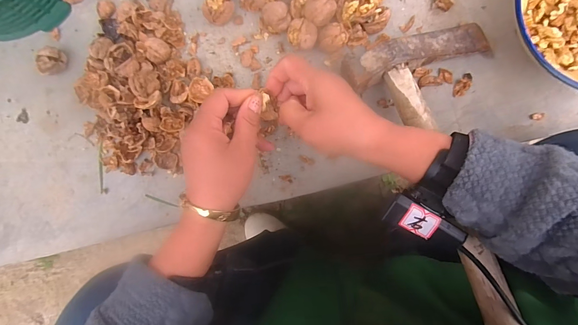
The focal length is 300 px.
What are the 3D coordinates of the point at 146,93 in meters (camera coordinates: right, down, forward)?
(-0.176, -0.086, 0.367)

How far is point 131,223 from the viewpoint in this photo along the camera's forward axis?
400mm

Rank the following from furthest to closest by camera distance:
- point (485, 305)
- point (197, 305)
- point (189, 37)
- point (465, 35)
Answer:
point (189, 37)
point (465, 35)
point (485, 305)
point (197, 305)

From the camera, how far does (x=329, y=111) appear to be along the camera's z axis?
0.260 meters

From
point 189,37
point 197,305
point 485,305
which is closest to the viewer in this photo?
point 197,305

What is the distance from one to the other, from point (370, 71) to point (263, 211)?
15.52 inches

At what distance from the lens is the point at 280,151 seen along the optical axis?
0.388m

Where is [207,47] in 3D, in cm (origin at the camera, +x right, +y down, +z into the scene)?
(-10.9, -15.3, 39.5)

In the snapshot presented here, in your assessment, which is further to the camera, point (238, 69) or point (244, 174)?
point (238, 69)

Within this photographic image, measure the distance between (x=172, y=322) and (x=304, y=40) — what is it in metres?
0.319

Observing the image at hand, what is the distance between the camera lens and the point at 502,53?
0.373 meters

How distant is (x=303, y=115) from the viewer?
0.270 m

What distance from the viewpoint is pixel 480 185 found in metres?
0.221

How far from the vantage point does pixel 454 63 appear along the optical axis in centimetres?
37.9

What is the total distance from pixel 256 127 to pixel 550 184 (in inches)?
9.00

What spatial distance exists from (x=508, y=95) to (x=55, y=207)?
24.12 inches

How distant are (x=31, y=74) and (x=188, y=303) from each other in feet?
1.296

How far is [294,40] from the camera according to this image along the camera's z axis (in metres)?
0.366

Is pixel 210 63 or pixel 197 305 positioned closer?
pixel 197 305

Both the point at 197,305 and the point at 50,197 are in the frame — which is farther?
the point at 50,197

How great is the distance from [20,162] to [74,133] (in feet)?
0.287

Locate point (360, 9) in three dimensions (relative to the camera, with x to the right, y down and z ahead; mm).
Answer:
(84, -181, 350)

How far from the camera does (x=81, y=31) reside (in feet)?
1.341
